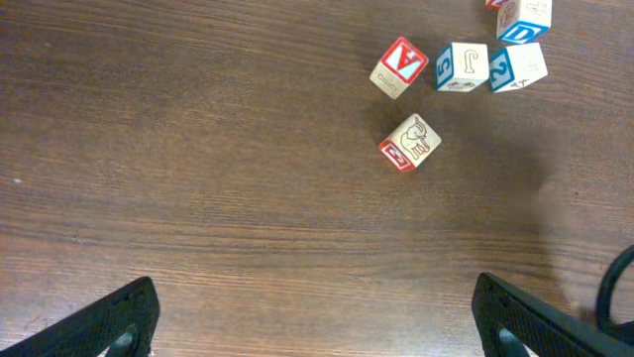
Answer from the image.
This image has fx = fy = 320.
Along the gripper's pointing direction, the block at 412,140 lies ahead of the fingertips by one hundred sixty millimetres.
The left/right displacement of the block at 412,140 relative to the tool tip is seventy-two millimetres right.
